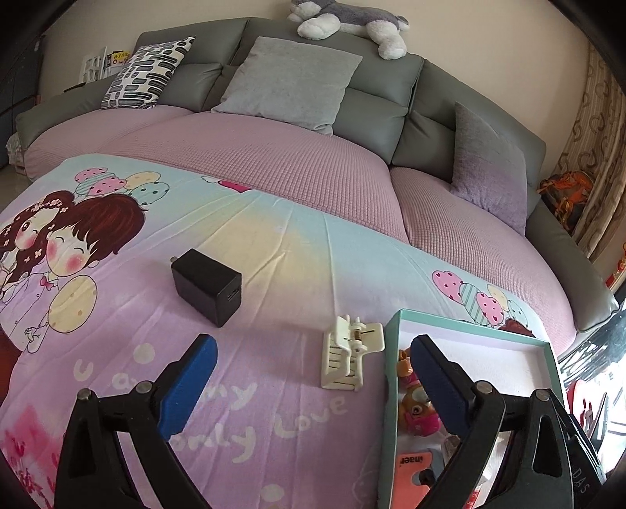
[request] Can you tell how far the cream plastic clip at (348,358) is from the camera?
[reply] 15.1 centimetres
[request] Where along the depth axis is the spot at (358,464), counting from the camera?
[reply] 12.5 centimetres
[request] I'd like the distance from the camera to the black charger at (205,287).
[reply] 15.3 centimetres
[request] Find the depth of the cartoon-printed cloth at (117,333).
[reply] 14.0 centimetres
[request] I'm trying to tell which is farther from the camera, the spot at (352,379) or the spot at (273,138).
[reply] the spot at (273,138)
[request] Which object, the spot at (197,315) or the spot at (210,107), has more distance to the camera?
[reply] the spot at (210,107)
